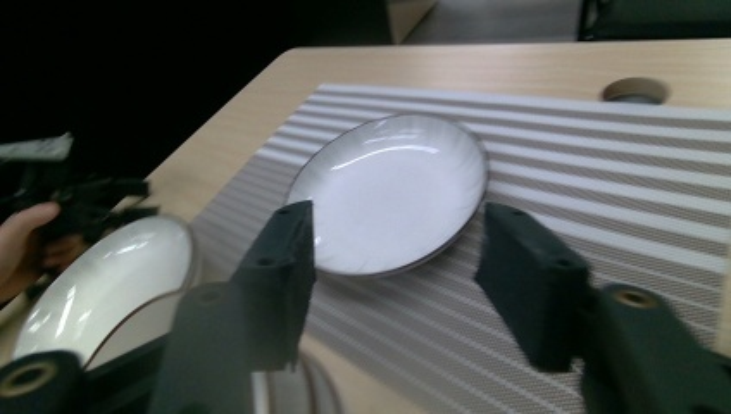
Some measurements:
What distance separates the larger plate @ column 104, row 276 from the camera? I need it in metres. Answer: It's about 0.393 m away.
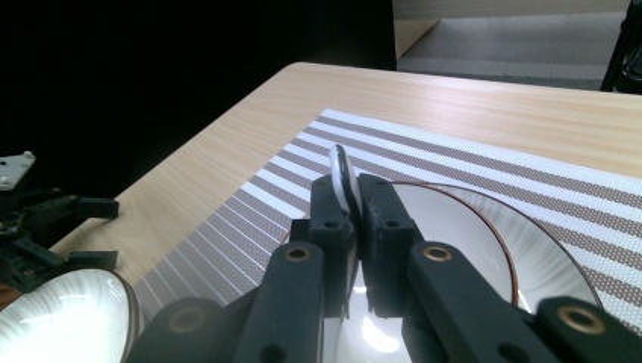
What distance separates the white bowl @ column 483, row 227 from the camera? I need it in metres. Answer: It's about 0.154 m away.
